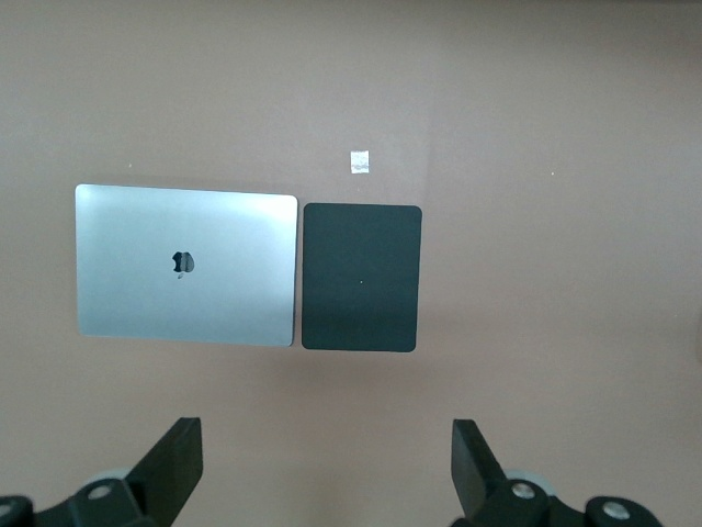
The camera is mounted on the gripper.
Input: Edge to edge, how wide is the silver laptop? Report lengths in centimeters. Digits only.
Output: 21.0
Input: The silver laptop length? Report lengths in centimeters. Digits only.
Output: 30.4
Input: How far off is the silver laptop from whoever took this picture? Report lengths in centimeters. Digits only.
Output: 58.7
